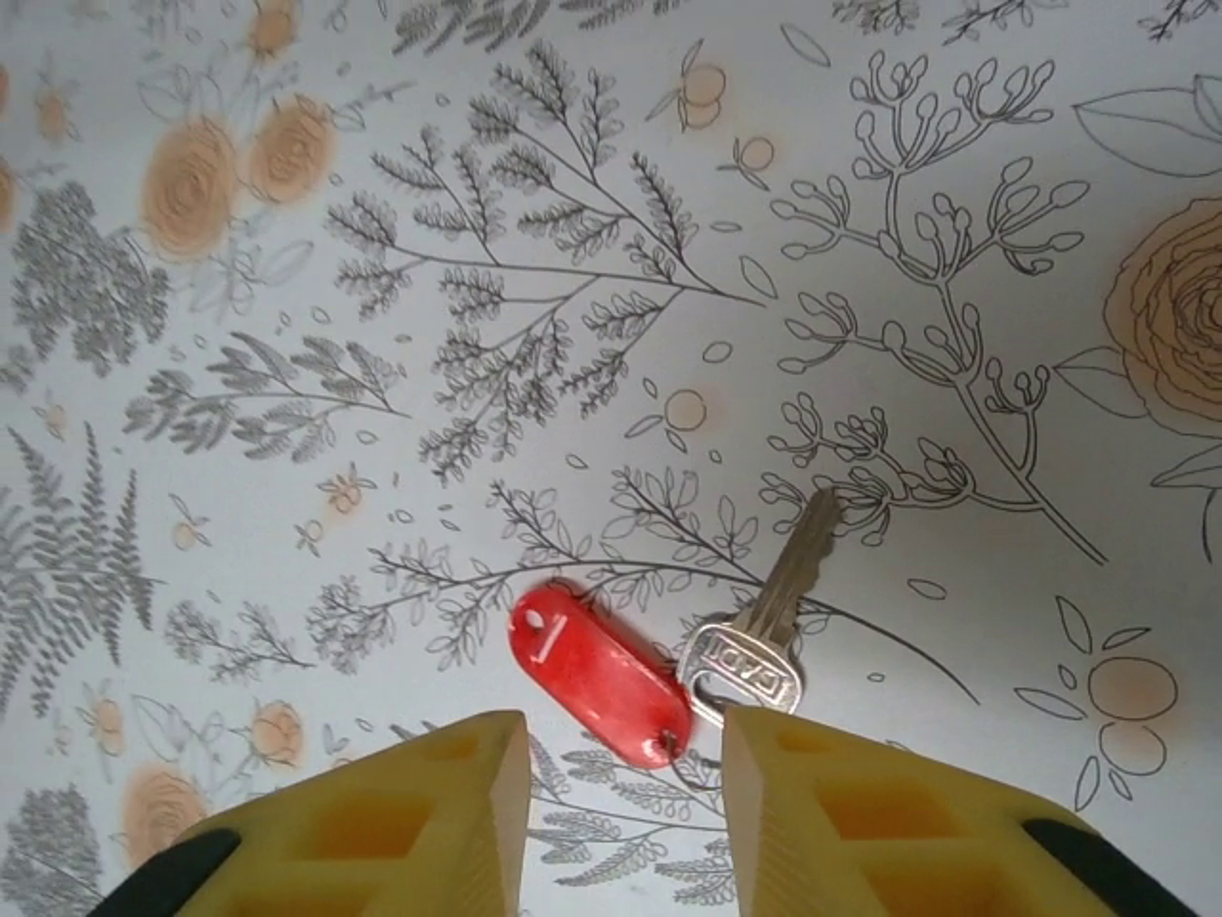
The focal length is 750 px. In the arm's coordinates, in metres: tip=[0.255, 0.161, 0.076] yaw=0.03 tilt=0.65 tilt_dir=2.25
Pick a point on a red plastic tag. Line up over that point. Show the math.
Red plastic tag: at (596, 673)
Where the gripper would land: (752, 651)
Error right in the picture ≈ -0.035 m
Error up in the picture ≈ -0.007 m
Picture right, in the arm's axes = (cos(yaw), sin(yaw)) = (cos(0.03), sin(0.03)) = (1.000, 0.030)
Picture up, in the arm's axes = (-sin(yaw), cos(yaw)) = (-0.030, 1.000)
Move = error right × picture right + error up × picture up = -0.035 × (1.000, 0.030) + (-0.007) × (-0.030, 1.000) = (-0.035, -0.008) m
Target = tip + move = (0.255, 0.161) + (-0.035, -0.008) = (0.220, 0.153) m
Length of the move = √((-0.035)² + (-0.008)²) = 0.036 m
Already lined up (within 0.02 m)? 0.036 ≥ 0.02, so no
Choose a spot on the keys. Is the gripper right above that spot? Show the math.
Keys: at (764, 616)
Where the gripper would land: (752, 651)
Error right in the picture ≈ 0.002 m
Error up in the picture ≈ 0.007 m
Picture right, in the arm's axes = (cos(yaw), sin(yaw)) = (cos(0.03), sin(0.03)) = (1.000, 0.030)
Picture up, in the arm's axes = (-sin(yaw), cos(yaw)) = (-0.030, 1.000)
Move = error right × picture right + error up × picture up = 0.002 × (1.000, 0.030) + 0.007 × (-0.030, 1.000) = (0.002, 0.007) m
Target = tip + move = (0.255, 0.161) + (0.002, 0.007) = (0.257, 0.168) m
Length of the move = √(0.002² + 0.007²) = 0.007 m
Lined up (within 0.02 m)? 0.007 < 0.02, so yes
